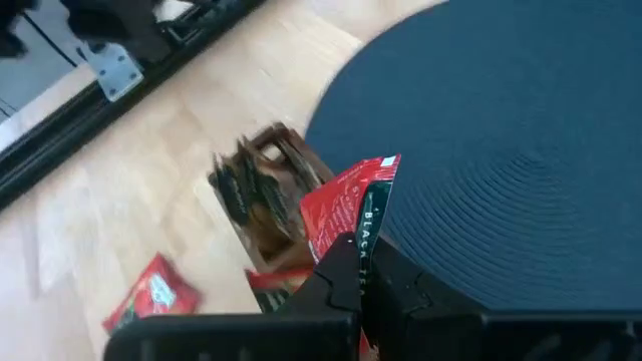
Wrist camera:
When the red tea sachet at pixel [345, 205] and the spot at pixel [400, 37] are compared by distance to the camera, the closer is the red tea sachet at pixel [345, 205].
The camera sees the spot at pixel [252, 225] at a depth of 21.0 centimetres.
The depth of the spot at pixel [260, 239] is 20.7 centimetres.
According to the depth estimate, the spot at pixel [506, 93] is 26.2 centimetres from the camera.
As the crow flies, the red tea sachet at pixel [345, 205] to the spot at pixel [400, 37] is 26.7 centimetres.
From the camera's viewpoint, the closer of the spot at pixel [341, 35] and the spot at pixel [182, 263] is the spot at pixel [182, 263].
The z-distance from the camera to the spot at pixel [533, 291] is 19.7 centimetres.
